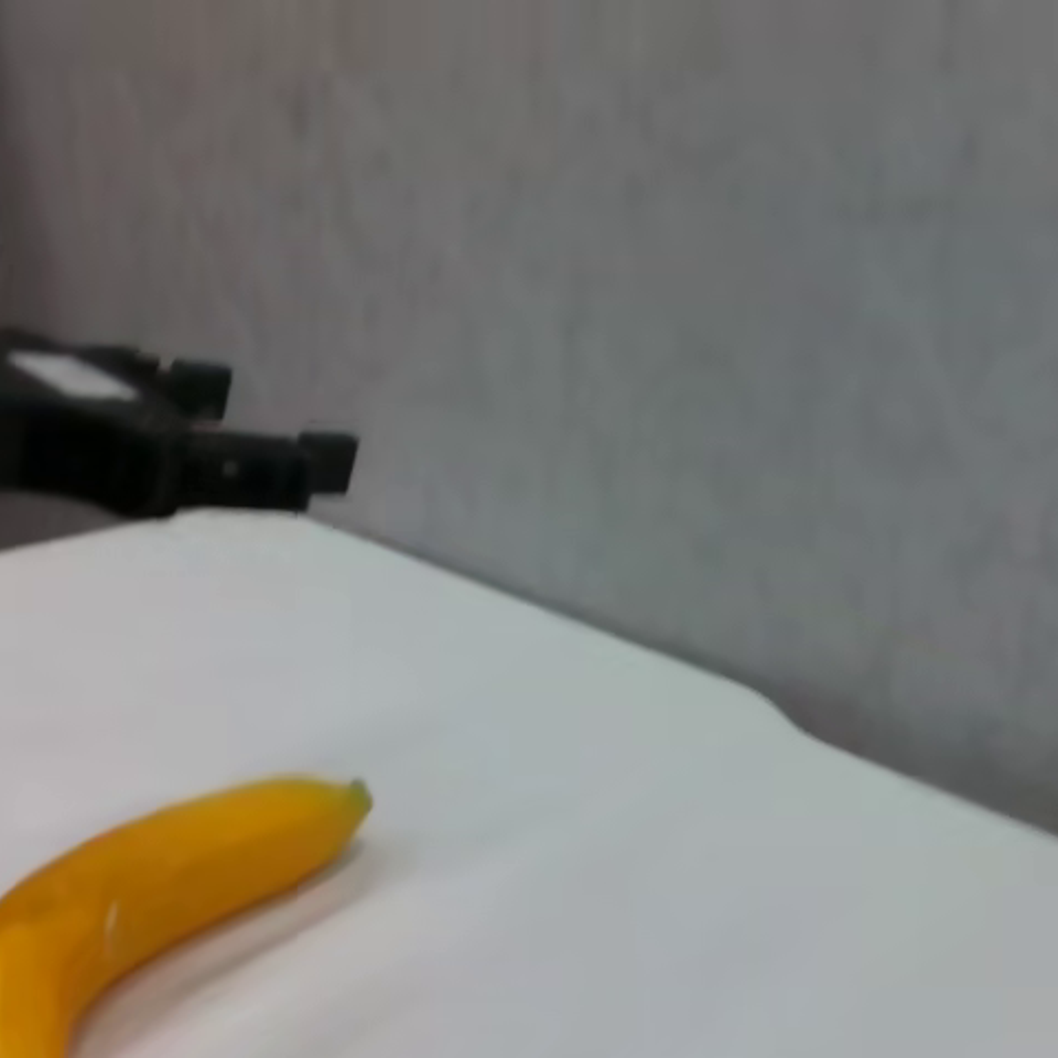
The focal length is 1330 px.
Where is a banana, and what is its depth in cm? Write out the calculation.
Pixel: (115, 893)
Endpoints: (88, 839), (166, 949)
Span in the image = √((166 − 88)² + (949 − 839)²) = 135 px
True span ≈ 4.2 cm
Distance from the camera = focal length × true span ÷ span in the image = 1330 × 4.2 ÷ 135 = 41.4 cm
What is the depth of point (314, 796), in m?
0.47
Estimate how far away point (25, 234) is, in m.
1.02
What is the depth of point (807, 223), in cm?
60.0
